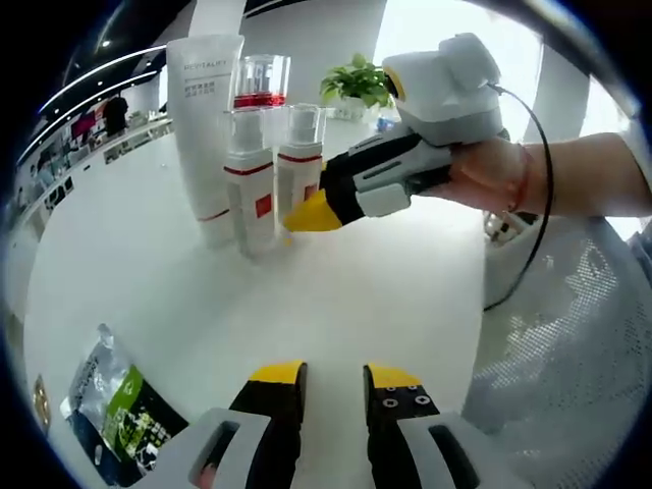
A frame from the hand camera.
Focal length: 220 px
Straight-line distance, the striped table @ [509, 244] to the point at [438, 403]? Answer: There isn't a striped table in this view.
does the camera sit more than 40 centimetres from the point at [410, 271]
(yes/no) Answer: no
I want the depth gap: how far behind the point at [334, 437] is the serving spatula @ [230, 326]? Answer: The camera can't see the serving spatula from here.
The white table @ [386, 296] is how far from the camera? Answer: about 17.0 centimetres
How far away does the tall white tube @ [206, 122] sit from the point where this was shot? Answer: about 10.5 centimetres
